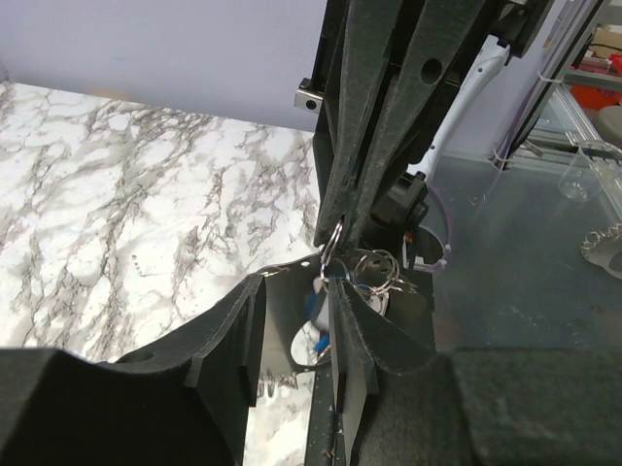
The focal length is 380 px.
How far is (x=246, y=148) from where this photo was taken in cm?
72.0

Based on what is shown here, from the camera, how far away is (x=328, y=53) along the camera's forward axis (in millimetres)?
191

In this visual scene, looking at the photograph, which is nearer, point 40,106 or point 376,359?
point 376,359

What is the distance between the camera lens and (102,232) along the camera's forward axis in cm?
55.4

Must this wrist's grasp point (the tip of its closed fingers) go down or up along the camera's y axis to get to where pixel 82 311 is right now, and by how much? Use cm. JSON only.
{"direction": "down", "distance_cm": 7.3}

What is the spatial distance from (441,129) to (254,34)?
0.407 m

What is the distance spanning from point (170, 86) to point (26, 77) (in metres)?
0.313

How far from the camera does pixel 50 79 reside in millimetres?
787

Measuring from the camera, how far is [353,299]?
114 mm

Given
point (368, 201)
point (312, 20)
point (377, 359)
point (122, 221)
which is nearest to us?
point (377, 359)

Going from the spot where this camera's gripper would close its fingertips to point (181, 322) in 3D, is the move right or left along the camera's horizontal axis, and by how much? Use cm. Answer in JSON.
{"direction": "left", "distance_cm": 16.1}

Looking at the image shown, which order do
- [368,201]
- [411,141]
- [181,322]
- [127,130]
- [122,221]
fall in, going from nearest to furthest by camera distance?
1. [368,201]
2. [411,141]
3. [181,322]
4. [122,221]
5. [127,130]

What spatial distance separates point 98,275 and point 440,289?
18.86 inches

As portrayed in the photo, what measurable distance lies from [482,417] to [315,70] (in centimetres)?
19.8

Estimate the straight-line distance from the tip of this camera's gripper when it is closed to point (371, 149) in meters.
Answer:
0.062

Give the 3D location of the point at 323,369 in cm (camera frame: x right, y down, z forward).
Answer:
(1.1, 16.0, 46.1)

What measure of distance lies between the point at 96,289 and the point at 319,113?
431 millimetres

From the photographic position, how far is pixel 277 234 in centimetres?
59.1

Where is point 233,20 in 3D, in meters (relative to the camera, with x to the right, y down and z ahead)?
(-0.141, -0.381, 0.663)

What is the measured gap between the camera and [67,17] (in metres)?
0.690

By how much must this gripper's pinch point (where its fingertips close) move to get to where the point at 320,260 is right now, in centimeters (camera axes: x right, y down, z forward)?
(0.9, -0.9, 1.7)

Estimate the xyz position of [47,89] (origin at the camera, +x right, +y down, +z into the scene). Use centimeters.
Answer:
(-54.4, -30.2, 76.7)

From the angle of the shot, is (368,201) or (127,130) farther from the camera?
(127,130)

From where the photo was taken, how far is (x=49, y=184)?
60.2 centimetres

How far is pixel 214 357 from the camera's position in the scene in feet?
0.266

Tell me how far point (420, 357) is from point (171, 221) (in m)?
0.567
